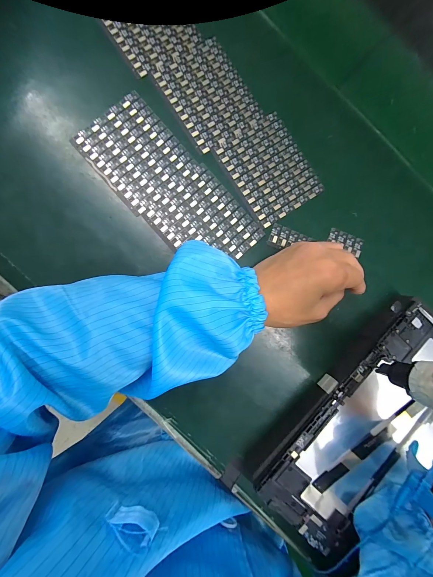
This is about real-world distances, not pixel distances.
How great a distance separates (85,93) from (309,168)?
0.985 ft

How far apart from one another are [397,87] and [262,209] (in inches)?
8.77

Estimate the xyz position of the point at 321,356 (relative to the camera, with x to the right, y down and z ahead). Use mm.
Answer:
(114, 74, 266)

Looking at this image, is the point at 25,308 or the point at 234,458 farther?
the point at 234,458

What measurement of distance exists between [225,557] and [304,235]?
11.99 inches

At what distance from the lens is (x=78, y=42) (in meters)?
0.32

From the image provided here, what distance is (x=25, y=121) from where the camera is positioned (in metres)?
0.27

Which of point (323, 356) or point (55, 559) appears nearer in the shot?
point (55, 559)

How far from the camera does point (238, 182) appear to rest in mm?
262

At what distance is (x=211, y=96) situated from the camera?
262mm

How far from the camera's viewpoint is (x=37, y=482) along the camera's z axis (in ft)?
0.50

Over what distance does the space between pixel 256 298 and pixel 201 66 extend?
256 millimetres

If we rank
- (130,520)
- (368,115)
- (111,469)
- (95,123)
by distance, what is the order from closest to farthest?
(130,520)
(111,469)
(95,123)
(368,115)

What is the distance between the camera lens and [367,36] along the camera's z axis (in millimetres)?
282

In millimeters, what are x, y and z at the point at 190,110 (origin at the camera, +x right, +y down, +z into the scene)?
(-28, -188, 259)

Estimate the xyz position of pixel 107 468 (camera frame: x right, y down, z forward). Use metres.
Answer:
(-0.098, 0.161, 0.219)

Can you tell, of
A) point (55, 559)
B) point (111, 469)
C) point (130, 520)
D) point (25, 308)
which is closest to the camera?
point (55, 559)

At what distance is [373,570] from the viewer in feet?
0.67

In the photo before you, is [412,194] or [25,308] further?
[412,194]

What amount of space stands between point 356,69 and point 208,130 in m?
0.18

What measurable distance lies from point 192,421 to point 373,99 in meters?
0.41

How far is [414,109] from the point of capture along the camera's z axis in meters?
0.29

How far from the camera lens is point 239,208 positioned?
26.1 centimetres
